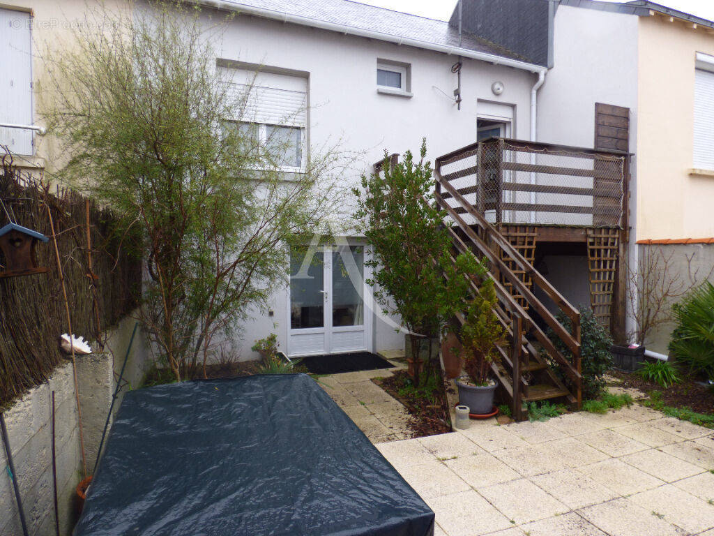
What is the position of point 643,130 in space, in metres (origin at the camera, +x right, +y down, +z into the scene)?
(4.25, -2.04, 6.26)

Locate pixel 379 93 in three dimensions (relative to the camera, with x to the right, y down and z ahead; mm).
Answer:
(364, -2794, 6789)

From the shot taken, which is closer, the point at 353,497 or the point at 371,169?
the point at 353,497

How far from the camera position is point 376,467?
5.26ft

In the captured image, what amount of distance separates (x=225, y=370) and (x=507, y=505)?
396 cm

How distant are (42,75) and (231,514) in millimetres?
5776

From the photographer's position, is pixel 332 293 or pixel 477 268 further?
pixel 332 293

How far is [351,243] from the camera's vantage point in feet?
23.1

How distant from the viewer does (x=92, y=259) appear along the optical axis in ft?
10.4

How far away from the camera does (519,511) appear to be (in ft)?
9.16

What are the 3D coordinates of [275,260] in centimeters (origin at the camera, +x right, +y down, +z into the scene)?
(-84, -8, 438)

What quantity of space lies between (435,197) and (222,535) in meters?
5.34

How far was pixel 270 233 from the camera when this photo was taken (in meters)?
4.21

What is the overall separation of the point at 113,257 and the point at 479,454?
3634 mm

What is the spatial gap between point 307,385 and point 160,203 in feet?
7.21

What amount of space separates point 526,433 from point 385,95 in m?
5.32

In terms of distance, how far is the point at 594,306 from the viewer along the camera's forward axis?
615 cm

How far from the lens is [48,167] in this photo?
4895 mm

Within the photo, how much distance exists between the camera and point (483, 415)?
430 centimetres

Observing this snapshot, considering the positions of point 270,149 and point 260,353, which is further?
point 260,353

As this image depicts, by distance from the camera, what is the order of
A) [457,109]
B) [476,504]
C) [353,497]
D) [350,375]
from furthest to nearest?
[457,109], [350,375], [476,504], [353,497]

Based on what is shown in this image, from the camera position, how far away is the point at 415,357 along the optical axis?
533 cm

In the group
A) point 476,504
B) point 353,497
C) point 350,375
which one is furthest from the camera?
point 350,375
